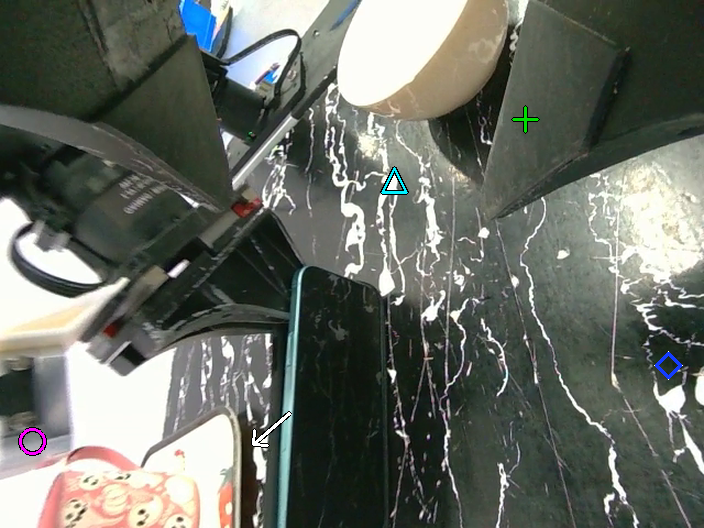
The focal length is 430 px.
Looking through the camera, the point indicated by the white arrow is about 14.7 inches away.
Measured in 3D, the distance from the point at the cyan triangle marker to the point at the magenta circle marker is 10.1 inches.
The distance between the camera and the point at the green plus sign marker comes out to 4.4 inches.
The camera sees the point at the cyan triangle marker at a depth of 12.6 inches.
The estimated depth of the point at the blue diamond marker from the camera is 6.3 inches.
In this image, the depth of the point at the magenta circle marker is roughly 5.7 inches.
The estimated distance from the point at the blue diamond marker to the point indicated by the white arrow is 12.6 inches.
